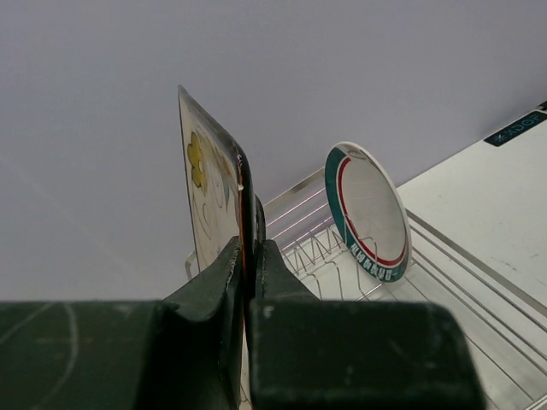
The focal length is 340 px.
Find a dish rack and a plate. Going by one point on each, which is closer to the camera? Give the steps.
Dish rack: pixel (504, 326), depth ≈ 38.5 cm
Plate: pixel (369, 213), depth ≈ 46.1 cm
Depths: 38.5 < 46.1
Answer: dish rack
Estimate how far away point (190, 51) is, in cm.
41.4
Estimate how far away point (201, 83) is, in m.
0.438
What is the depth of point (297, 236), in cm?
61.9
